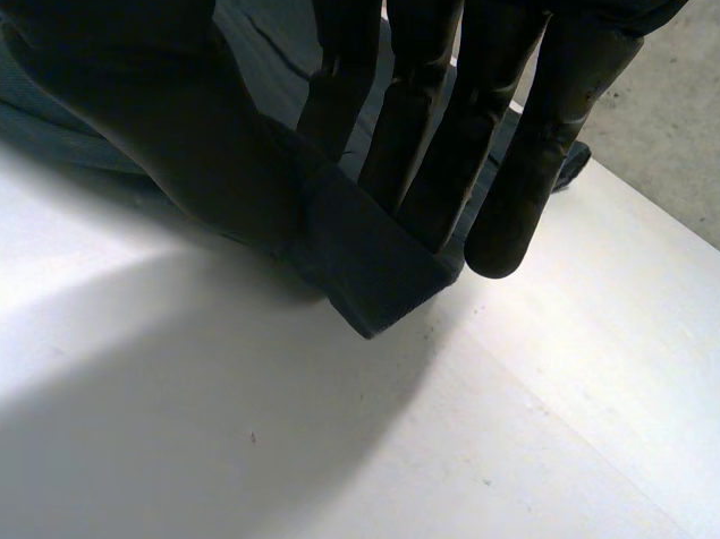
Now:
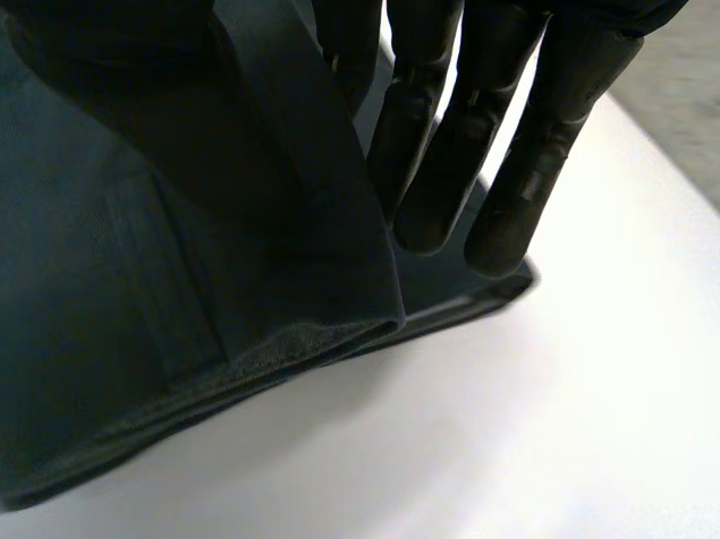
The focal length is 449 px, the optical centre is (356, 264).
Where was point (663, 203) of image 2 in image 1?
[596, 182]
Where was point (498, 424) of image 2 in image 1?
[582, 398]
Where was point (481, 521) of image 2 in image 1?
[625, 522]
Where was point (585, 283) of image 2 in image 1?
[580, 248]
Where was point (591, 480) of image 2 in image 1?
[690, 444]
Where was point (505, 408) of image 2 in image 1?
[579, 379]
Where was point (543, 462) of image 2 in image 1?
[642, 433]
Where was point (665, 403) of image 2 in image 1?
[698, 352]
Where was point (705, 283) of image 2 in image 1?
[661, 244]
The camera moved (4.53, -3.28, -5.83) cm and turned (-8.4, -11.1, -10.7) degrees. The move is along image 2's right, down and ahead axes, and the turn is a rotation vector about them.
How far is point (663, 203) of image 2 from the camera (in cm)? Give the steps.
In image 1: (596, 182)
Lens distortion: small
Corrected for the turn = (596, 182) rotated by (8.4, 11.1, 10.7) degrees = (754, 159)
Disparity in x = 754 - 663 = 91 px
Pixels from centre = 754 - 356 = 398 px
Depth = (focal length * move right - pixels from centre * move ahead) / disparity = (449 * 4.53 - 398 * (-5.83)) / 91 = (2033.97 - (-2320.34)) / 91 = 4354.31 / 91 = 47.8 cm
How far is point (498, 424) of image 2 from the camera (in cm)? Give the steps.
In image 1: (582, 398)
Lens distortion: small
Corrected for the turn = (582, 398) rotated by (8.4, 11.1, 10.7) degrees = (664, 391)
Disparity in x = 664 - 498 = 166 px
Pixels from centre = 664 - 356 = 308 px
Depth = (focal length * move right - pixels from centre * move ahead) / disparity = (449 * 4.53 - 308 * (-5.83)) / 166 = (2033.97 - (-1795.64)) / 166 = 3829.61 / 166 = 23.1 cm
